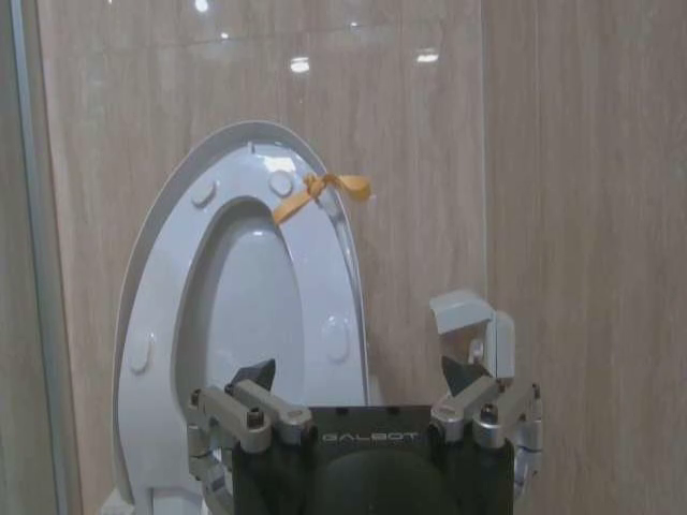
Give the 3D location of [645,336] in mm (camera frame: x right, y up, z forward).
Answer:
(322, -62, 375)

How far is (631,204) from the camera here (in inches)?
15.33

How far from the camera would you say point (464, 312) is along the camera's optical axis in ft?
2.375

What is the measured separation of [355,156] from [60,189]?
0.758 metres

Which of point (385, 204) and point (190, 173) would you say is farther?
point (385, 204)

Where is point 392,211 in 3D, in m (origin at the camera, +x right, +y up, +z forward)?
(0.108, 0.091, 0.859)

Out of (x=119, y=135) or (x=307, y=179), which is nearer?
(x=307, y=179)

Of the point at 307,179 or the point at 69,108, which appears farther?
the point at 69,108

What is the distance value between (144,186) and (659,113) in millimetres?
977

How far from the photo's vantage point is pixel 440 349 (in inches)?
33.81

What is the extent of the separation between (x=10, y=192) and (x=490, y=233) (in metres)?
1.127

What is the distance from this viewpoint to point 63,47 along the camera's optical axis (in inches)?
33.04

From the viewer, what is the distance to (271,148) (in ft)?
1.960

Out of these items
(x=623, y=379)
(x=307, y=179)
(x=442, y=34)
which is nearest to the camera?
(x=623, y=379)

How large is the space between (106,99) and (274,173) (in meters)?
0.584

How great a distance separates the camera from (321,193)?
55.2 cm

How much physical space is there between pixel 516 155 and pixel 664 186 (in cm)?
33.2

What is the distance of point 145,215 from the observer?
2.856ft

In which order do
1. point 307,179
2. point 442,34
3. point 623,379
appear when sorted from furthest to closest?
1. point 442,34
2. point 307,179
3. point 623,379

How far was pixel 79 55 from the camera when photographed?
0.839 m

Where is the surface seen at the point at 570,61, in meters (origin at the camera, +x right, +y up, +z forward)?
(0.316, 0.213, 0.493)

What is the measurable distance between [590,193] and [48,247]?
116.4 centimetres

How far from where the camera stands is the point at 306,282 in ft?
1.715
